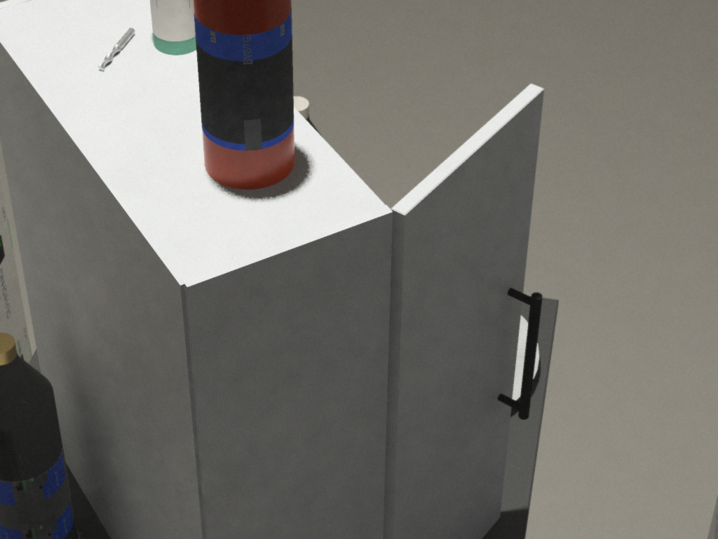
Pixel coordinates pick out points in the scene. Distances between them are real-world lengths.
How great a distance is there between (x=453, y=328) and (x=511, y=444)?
1.529 feet

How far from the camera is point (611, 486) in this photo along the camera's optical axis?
9.825ft

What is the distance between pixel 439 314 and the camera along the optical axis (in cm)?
144.0

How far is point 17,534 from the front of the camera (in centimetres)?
171.3

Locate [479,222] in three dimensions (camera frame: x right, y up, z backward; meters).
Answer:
(0.107, 0.042, -1.430)

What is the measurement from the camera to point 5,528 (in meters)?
1.71

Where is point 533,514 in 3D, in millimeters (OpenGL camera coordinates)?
(321, -449, -2944)

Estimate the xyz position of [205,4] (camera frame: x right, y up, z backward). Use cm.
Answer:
(-11.6, 20.0, -121.4)

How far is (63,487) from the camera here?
1.71 meters

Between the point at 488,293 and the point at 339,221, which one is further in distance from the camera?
the point at 488,293

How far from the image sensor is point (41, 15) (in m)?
1.51

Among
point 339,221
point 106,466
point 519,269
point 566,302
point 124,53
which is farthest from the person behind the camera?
point 566,302

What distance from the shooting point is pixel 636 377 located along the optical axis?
3.21 meters

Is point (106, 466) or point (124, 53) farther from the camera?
point (106, 466)

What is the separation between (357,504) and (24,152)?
464 mm

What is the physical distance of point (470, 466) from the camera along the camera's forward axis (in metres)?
1.67

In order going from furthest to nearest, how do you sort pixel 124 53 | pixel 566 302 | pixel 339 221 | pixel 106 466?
pixel 566 302
pixel 106 466
pixel 124 53
pixel 339 221

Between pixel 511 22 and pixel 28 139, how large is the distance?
2815 mm

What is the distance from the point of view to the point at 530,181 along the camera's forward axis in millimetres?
1492

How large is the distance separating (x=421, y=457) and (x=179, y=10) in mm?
479

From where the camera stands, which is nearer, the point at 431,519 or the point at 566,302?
the point at 431,519

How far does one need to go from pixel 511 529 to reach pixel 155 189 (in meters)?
0.70

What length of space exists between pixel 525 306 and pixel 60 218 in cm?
77.7
